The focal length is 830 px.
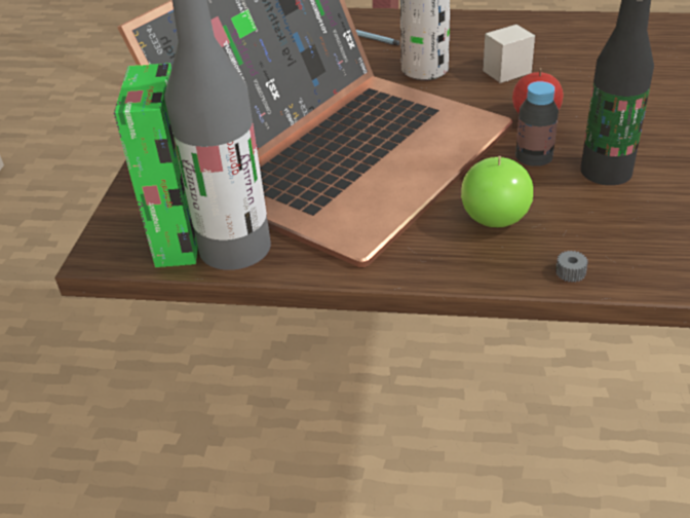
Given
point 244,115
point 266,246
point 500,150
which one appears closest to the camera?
point 244,115

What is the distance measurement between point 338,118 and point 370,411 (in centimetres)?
85.8

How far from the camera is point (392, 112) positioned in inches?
41.99

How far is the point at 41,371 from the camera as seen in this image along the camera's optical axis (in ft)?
6.240

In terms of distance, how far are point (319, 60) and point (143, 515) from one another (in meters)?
0.977

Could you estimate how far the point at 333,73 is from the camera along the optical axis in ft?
3.571

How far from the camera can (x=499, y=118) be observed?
104.1 cm

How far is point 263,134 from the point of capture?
39.61 inches

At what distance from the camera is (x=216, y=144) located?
0.769m

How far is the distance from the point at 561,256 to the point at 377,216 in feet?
0.661

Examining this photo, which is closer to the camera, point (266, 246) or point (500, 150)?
point (266, 246)

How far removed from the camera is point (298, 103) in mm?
1046

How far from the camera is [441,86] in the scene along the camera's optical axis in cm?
113.5

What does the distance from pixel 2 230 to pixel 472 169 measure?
179.4 cm

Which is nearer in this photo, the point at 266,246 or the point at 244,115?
the point at 244,115

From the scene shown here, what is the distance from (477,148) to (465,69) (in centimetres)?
22.4

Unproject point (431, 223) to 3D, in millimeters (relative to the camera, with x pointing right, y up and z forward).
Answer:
(95, 39, 906)

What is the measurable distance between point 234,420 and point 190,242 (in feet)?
3.195

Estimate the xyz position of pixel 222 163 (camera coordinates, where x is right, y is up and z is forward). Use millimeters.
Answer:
(-115, 89, 783)

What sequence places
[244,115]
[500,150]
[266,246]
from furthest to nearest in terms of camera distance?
[500,150] > [266,246] > [244,115]

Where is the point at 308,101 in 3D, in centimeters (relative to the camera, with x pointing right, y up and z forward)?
(-4.6, 20.0, 105.8)

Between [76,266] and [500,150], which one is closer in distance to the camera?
[76,266]

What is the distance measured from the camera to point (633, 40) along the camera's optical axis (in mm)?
839
